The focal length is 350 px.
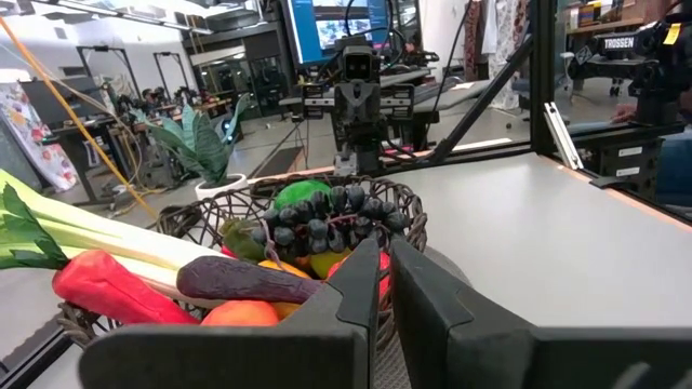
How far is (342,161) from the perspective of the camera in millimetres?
855

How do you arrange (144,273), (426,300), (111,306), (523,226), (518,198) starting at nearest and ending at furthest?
(426,300) → (111,306) → (144,273) → (523,226) → (518,198)

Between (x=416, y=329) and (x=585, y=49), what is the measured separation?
991 millimetres

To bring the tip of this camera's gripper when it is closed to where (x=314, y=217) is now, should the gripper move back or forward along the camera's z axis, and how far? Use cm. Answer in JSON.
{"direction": "forward", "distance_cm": 22.6}

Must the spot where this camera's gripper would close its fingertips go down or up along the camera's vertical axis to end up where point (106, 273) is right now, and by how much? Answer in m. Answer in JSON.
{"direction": "down", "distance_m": 0.040}

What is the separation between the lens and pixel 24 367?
0.374 meters

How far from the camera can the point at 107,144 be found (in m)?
4.584

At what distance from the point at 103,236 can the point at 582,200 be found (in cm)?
60.1

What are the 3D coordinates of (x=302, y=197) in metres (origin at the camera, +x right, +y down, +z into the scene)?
(-0.054, -0.001, 0.405)

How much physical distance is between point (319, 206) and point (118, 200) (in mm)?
5003

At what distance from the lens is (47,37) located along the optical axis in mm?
4496

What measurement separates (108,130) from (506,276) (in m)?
5.314

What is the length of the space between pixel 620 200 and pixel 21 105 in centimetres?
619.1

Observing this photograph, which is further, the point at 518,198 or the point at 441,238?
the point at 518,198

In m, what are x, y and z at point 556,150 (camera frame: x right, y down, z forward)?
(0.429, -0.098, 0.720)

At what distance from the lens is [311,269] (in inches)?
13.76

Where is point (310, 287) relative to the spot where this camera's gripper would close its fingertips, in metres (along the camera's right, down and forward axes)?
(-0.041, 0.054, 0.175)

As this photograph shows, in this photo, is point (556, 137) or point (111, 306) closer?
point (111, 306)

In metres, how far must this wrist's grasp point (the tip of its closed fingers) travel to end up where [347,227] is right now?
0.223

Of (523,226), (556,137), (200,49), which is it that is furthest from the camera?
(200,49)

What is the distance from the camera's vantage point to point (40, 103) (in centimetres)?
398.3

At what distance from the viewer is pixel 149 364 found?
3.7 centimetres

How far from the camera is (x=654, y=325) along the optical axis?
0.946 ft

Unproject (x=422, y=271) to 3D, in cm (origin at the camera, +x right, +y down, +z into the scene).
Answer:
(1.7, 1.7, 8.2)

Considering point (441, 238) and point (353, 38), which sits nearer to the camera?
point (441, 238)

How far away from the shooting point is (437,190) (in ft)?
2.095

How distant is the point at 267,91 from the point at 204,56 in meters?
1.109
